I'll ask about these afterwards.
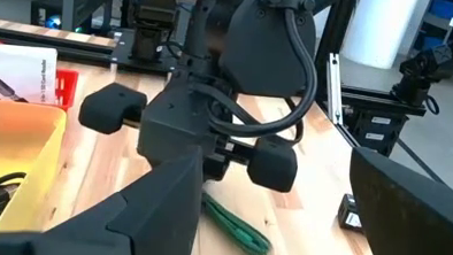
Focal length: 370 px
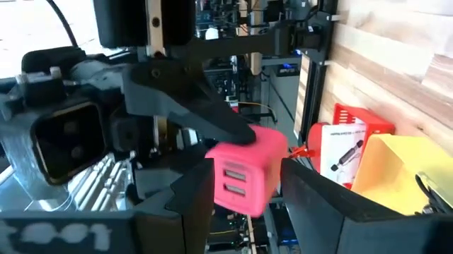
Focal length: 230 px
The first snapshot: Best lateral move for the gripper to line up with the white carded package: left.
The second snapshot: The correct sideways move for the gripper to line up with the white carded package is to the right.
